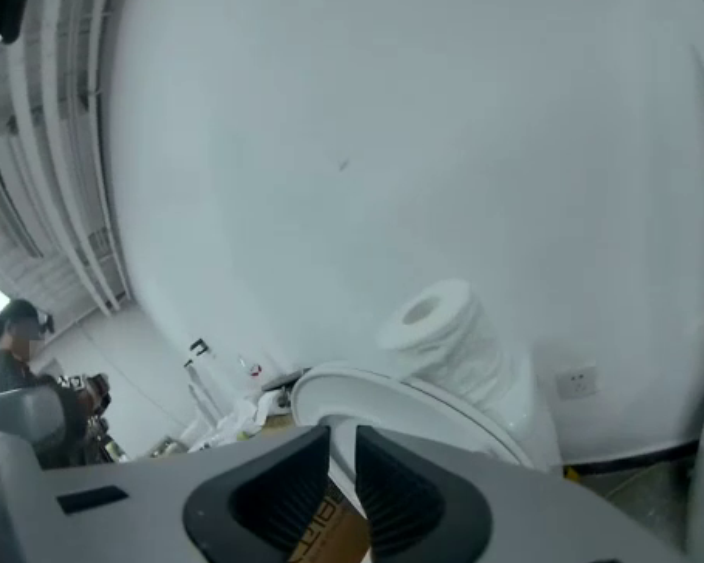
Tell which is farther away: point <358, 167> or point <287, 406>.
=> Point <287, 406>.
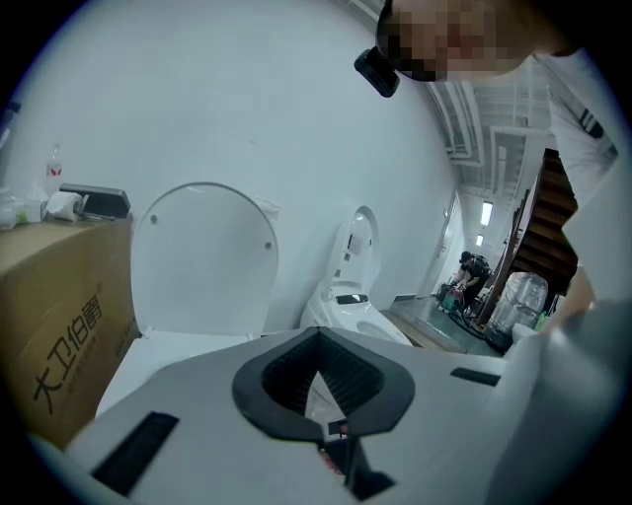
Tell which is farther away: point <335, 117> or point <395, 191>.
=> Point <395, 191>.
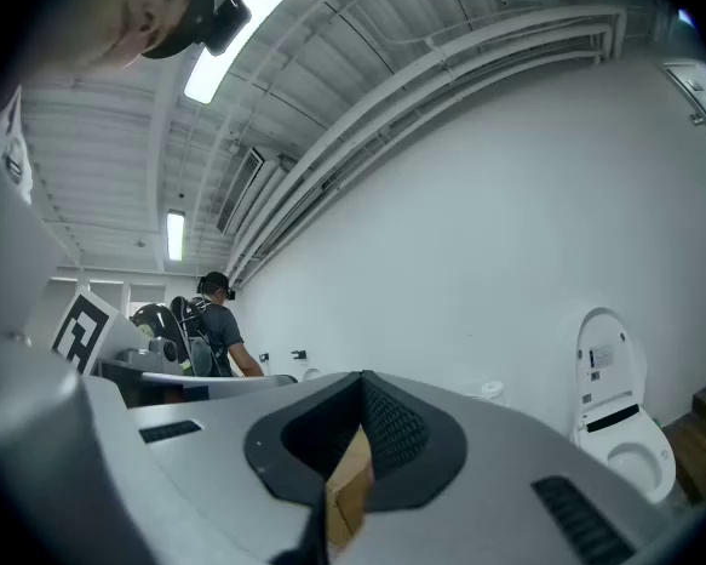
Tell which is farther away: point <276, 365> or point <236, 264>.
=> Point <236, 264>.
